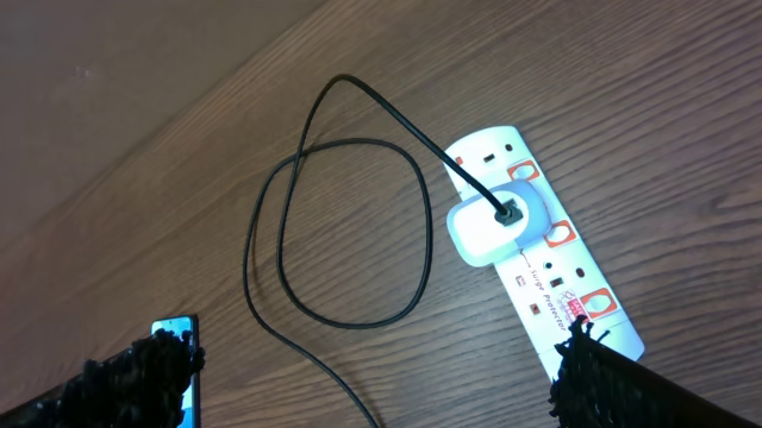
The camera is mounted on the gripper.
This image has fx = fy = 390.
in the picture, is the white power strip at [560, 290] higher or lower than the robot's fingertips higher
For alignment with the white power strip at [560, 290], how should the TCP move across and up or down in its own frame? 13.0 cm right, then 9.5 cm down
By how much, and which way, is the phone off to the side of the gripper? 22.7 cm left
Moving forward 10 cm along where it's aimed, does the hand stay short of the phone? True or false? true
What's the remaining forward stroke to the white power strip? about 15.8 cm
